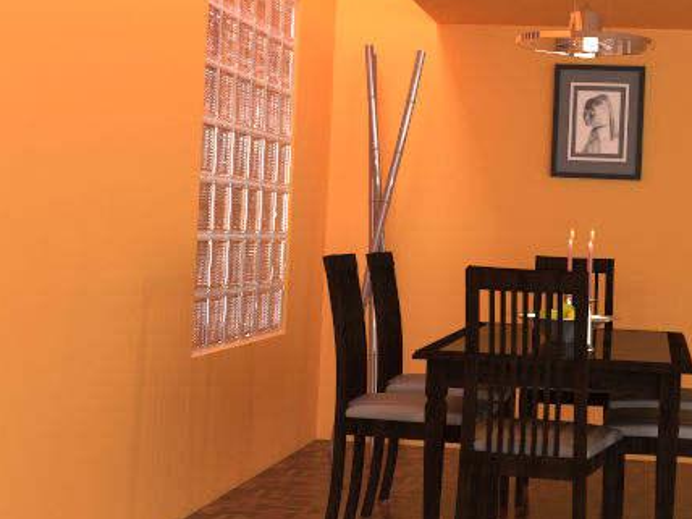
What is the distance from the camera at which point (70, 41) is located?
10.8ft

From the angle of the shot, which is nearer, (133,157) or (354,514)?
(133,157)

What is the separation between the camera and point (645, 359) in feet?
11.7

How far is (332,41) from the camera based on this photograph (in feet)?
19.2

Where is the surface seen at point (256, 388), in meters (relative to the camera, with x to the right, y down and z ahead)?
(-0.30, 0.44, 4.99)

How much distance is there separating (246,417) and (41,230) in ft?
5.96

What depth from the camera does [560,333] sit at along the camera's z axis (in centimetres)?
321

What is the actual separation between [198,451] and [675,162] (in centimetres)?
233

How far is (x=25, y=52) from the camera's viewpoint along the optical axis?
307cm

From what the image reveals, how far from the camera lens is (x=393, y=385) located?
14.4ft

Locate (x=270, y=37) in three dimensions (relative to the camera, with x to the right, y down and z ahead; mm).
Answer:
(-259, -768, 4973)

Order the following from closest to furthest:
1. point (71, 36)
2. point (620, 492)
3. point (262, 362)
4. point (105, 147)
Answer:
1. point (71, 36)
2. point (105, 147)
3. point (620, 492)
4. point (262, 362)

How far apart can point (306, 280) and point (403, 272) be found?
1.47 ft

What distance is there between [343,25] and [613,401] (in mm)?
2314

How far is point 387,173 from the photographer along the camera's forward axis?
585 centimetres

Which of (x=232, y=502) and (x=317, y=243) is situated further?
(x=317, y=243)

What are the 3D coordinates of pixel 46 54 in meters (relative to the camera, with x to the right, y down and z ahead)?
(-0.65, -0.45, 3.18)

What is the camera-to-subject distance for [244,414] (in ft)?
16.0

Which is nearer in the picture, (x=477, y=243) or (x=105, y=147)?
(x=105, y=147)

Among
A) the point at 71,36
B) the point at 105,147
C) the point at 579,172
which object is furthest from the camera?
the point at 579,172

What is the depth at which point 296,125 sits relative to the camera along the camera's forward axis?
5345 millimetres

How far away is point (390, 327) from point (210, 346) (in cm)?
56

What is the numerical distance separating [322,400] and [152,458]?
6.45 feet
